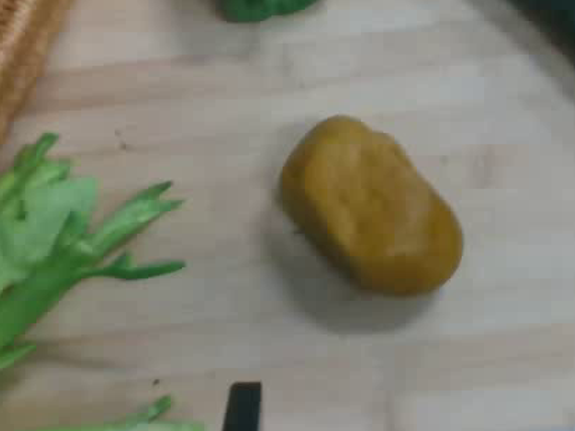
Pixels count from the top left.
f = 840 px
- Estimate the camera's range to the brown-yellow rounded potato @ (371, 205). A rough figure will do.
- 365 mm.
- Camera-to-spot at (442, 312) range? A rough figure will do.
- 392 mm.
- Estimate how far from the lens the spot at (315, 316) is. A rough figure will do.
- 393 mm.
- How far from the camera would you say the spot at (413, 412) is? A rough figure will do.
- 375 mm.
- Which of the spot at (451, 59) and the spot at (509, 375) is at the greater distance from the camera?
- The spot at (451, 59).
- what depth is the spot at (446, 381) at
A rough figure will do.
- 380 mm.
